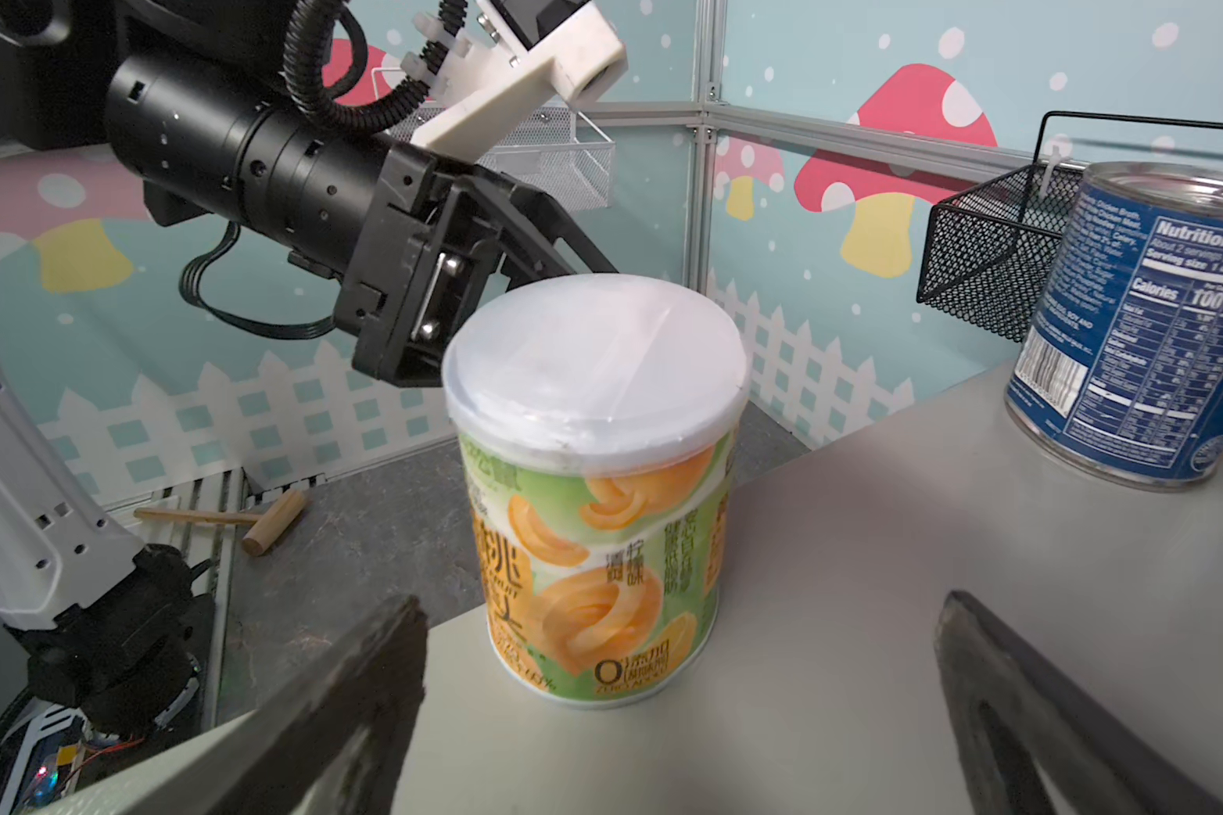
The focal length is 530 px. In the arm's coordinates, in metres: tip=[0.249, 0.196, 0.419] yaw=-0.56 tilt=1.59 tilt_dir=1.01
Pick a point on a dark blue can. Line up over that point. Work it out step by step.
Dark blue can: at (1201, 259)
Going straight down, the gripper lands: below the image
Offset right in the image ≈ 0.185 m
Offset up in the image ≈ 0.112 m
Image right, in the arm's axes = (cos(yaw), sin(yaw)) = (cos(-0.56), sin(-0.56)) = (0.847, -0.531)
Image up, in the arm's axes = (-sin(yaw), cos(yaw)) = (0.531, 0.847)
Move = offset right × image right + offset up × image up = 0.185 × (0.847, -0.531) + 0.112 × (0.531, 0.847) = (0.216, -0.003) m
Target = tip + move = (0.249, 0.196) + (0.216, -0.003) = (0.465, 0.193) m
Length of the move = √(0.216² + (-0.003)²) = 0.216 m
Lined up before the move (within 0.02 m)? 0.216 ≥ 0.02, so no
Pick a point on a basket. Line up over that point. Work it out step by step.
Basket: at (966, 262)
Going straight down, the gripper lands: below the image
Offset right in the image ≈ 0.228 m
Offset up in the image ≈ 0.320 m
Image right, in the arm's axes = (cos(yaw), sin(yaw)) = (cos(-0.56), sin(-0.56)) = (0.847, -0.531)
Image up, in the arm's axes = (-sin(yaw), cos(yaw)) = (0.531, 0.847)
Move = offset right × image right + offset up × image up = 0.228 × (0.847, -0.531) + 0.320 × (0.531, 0.847) = (0.363, 0.150) m
Target = tip + move = (0.249, 0.196) + (0.363, 0.150) = (0.612, 0.346) m
Length of the move = √(0.363² + 0.150²) = 0.393 m
Lined up before the move (within 0.02 m)? 0.393 ≥ 0.02, so no
